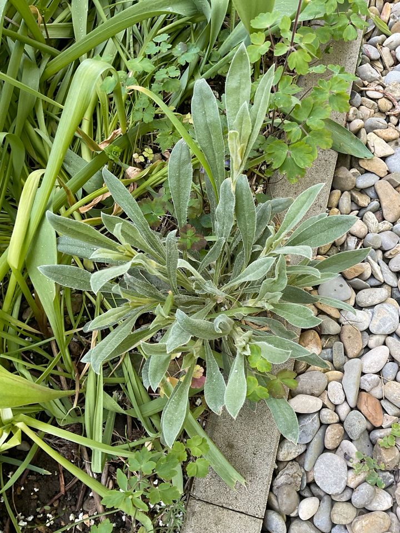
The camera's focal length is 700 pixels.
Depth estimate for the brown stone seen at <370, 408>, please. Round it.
0.73 m

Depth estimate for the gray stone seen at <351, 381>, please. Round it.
0.74 m

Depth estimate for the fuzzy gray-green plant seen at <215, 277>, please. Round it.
0.66 m

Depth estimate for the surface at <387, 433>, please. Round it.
0.72 m

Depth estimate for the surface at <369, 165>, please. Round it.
0.83 m

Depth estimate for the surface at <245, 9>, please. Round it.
0.71 m

